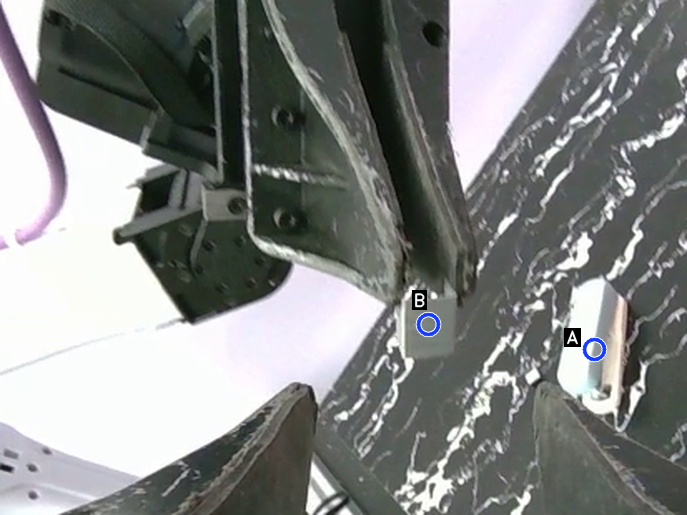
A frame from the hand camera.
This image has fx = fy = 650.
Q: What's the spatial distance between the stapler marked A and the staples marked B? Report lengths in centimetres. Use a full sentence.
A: The vector from the stapler marked A to the staples marked B has a length of 36.4 cm.
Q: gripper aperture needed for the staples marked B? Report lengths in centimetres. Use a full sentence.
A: The physical width of the staples marked B comes out to 1.3 cm.
